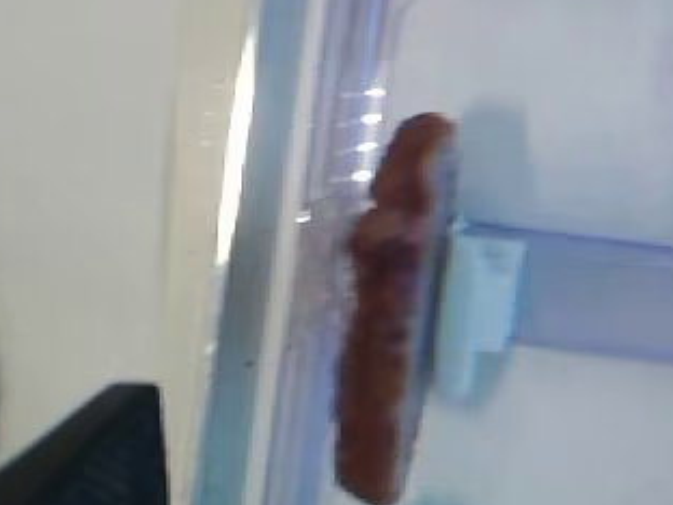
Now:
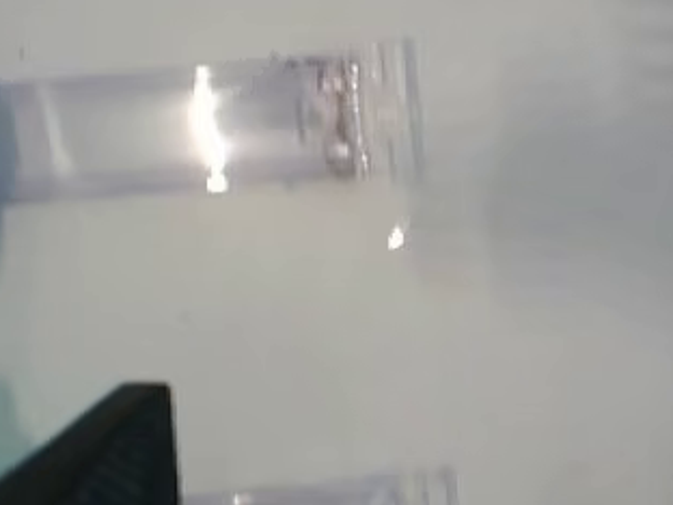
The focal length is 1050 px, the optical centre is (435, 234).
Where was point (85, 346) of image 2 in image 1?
[555, 492]
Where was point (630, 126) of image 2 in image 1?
out of view
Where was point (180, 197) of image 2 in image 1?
out of view
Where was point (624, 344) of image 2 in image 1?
out of view
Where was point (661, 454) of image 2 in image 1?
out of view
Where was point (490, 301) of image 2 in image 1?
out of view
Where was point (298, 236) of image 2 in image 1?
out of view
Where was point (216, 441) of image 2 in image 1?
out of view
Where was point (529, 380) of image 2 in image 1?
out of view
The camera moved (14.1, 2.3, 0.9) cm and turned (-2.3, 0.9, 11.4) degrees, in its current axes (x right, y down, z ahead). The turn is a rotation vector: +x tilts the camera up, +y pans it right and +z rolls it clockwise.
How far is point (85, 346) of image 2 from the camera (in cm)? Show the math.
In image 1: (555, 492)
Lens distortion: small
Without the rotation = (555, 492) rotated by (2.3, -0.9, -11.4) degrees = (581, 421)
Disparity in x = 581 - 85 = 496 px
Pixels from centre = 581 - 435 = 146 px
Depth = (focal length * move right - pixels from centre * move ahead) / disparity = (1050 * 14.1 - 146 * 0.9) / 496 = (14805 - 131.4) / 496 = 14673.6 / 496 = 29.6 cm
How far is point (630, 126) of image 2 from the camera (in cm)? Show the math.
In image 1: out of view, so can't triangulate
Depth by eye: about 28.2 cm
